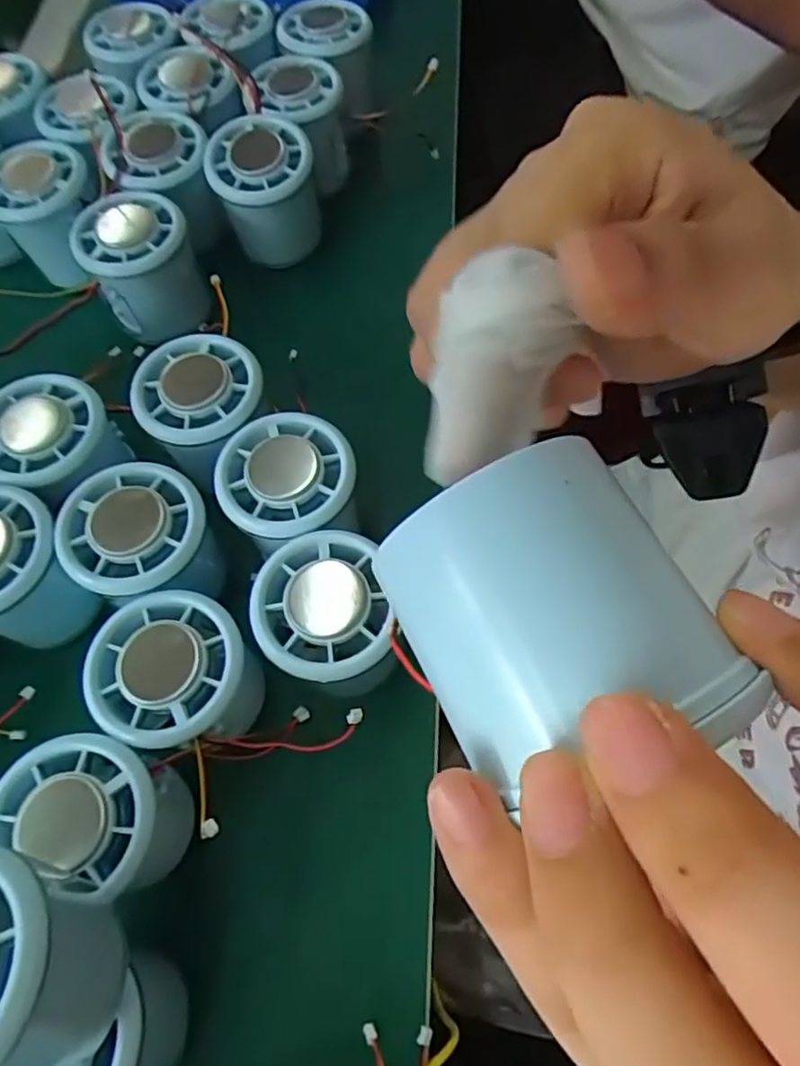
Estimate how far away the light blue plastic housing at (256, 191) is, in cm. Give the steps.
Endpoints: (264, 114), (264, 267)
Actual size ~ 8.8 cm
Size in the image = 267 - 114 = 153 px
Focal length ~ 640 px
Distance from the camera = focal length * actual size / size in the image = 640 * 8.8 / 153 = 36.8 cm
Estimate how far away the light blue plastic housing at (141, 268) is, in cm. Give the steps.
Endpoints: (111, 194), (165, 342)
Actual size ~ 8.5 cm
Size in the image = sqrt((165 - 111)**2 + (342 - 194)**2) = 158 px
Distance from the camera = focal length * actual size / size in the image = 640 * 8.5 / 158 = 34.4 cm
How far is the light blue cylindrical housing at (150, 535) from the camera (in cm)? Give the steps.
Endpoints: (54, 542), (219, 543)
Actual size ~ 7.1 cm
Size in the image = sqrt((219 - 54)**2 + (543 - 542)**2) = 165 px
Distance from the camera = focal length * actual size / size in the image = 640 * 7.1 / 165 = 27.5 cm
